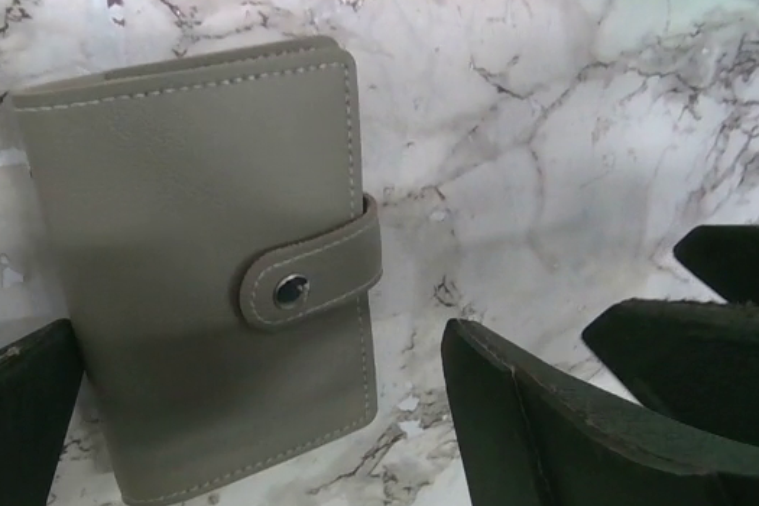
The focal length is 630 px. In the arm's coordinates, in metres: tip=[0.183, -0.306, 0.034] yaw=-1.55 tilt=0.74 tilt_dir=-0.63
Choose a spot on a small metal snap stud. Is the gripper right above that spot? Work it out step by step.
Small metal snap stud: pixel (294, 286)
Spot straight below the gripper: (260, 331)
Gap right in the picture ~ 0.010 m
Gap up in the picture ~ 0.010 m
Picture right, in the arm's axes = (cos(yaw), sin(yaw)) = (cos(-1.55), sin(-1.55)) = (0.021, -1.000)
Picture up, in the arm's axes = (-sin(yaw), cos(yaw)) = (1.000, 0.021)
Move = gap right * picture right + gap up * picture up = 0.010 * (0.021, -1.000) + 0.010 * (1.000, 0.021) = (0.010, -0.010) m
Target = tip + move = (0.183, -0.306) + (0.010, -0.010) = (0.193, -0.316) m
Length of the move = sqrt(0.010**2 + (-0.010)**2) = 0.014 m
Lined up (within 0.02 m)? 0.014 < 0.02, so yes
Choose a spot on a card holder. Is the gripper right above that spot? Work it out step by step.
Card holder: pixel (208, 210)
Spot straight below the gripper: (260, 331)
Gap right in the picture ~ -0.011 m
Gap up in the picture ~ 0.031 m
Picture right, in the arm's axes = (cos(yaw), sin(yaw)) = (cos(-1.55), sin(-1.55)) = (0.021, -1.000)
Picture up, in the arm's axes = (-sin(yaw), cos(yaw)) = (1.000, 0.021)
Move = gap right * picture right + gap up * picture up = -0.011 * (0.021, -1.000) + 0.031 * (1.000, 0.021) = (0.031, 0.012) m
Target = tip + move = (0.183, -0.306) + (0.031, 0.012) = (0.214, -0.294) m
Length of the move = sqrt(0.031**2 + 0.012**2) = 0.033 m
Lined up (within 0.02 m)? 0.033 >= 0.02, so no
